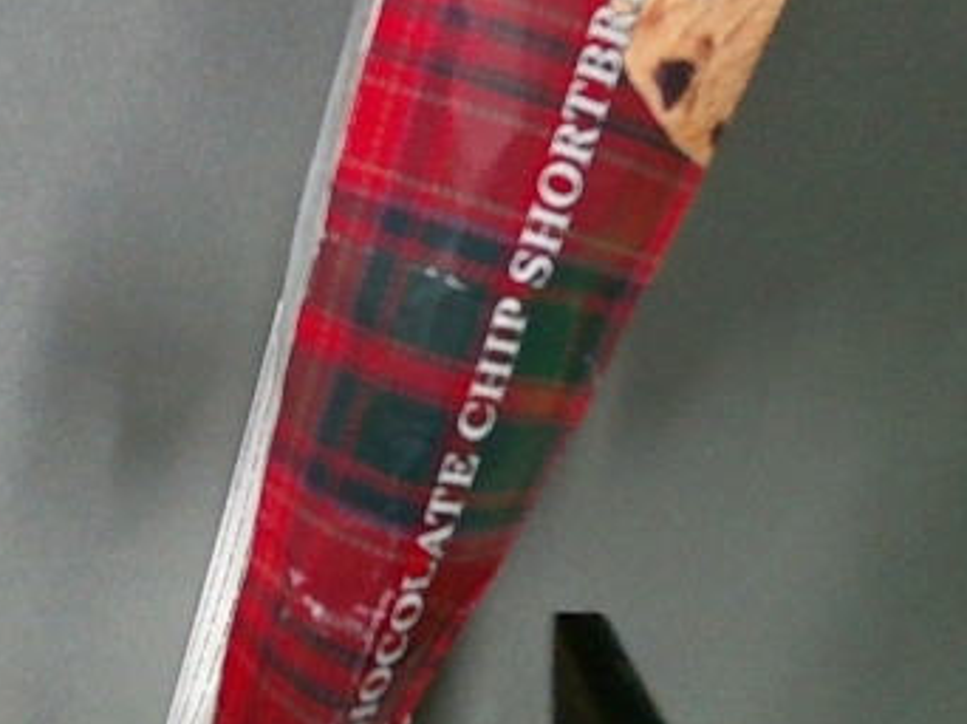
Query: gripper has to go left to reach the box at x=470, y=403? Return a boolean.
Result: False
